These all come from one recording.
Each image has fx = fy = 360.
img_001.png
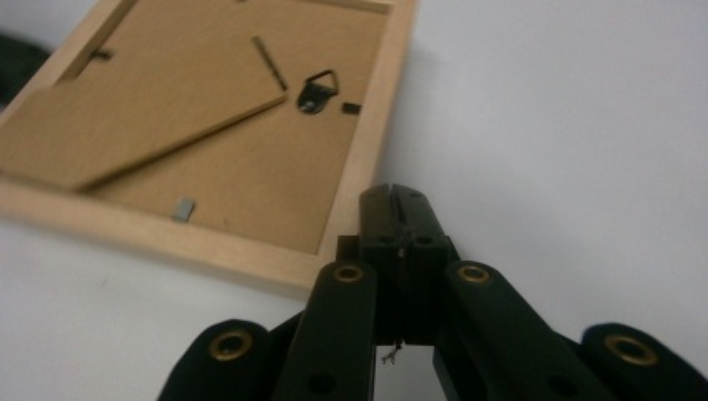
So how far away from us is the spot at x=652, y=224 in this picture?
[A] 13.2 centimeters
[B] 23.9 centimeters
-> [A]
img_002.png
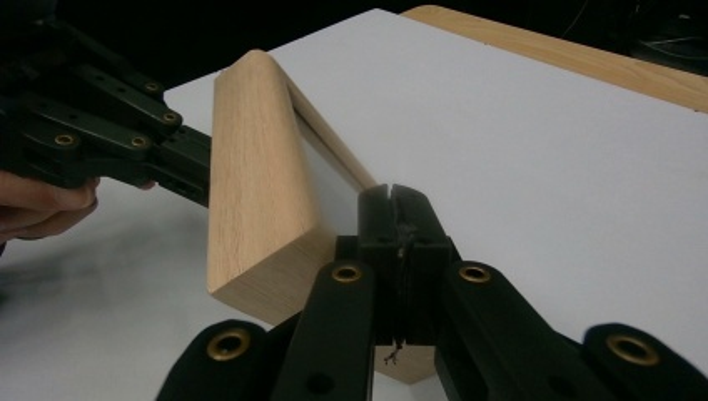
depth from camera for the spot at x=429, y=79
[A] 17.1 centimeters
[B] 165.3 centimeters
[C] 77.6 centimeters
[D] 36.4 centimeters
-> [D]
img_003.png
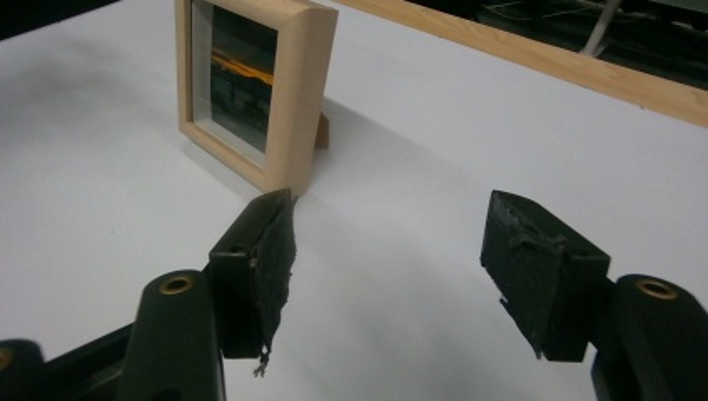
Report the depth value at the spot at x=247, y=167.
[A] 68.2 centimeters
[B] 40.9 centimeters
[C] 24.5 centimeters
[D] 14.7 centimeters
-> [C]
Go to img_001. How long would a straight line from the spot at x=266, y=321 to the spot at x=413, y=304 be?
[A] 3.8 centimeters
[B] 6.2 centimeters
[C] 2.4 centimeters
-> [B]
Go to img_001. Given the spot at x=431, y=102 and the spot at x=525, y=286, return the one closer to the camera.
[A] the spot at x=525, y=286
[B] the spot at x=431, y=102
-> [A]
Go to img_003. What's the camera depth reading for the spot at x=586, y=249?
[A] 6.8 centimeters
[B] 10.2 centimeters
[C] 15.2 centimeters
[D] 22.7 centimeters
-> [A]
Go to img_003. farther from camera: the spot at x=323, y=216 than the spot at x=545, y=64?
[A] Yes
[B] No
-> [B]
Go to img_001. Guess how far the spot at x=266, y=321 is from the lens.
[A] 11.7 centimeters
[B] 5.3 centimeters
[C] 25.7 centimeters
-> [A]
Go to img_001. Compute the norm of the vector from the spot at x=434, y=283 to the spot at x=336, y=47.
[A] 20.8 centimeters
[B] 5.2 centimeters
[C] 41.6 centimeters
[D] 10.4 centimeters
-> [D]
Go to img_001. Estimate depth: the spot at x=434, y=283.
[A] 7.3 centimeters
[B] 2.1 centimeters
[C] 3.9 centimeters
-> [A]
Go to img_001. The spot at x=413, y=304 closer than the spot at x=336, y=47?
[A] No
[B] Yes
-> [B]
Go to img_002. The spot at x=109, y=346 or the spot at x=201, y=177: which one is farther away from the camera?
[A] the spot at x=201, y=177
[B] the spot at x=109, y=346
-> [B]
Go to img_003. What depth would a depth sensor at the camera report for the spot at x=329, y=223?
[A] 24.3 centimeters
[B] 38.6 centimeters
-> [A]
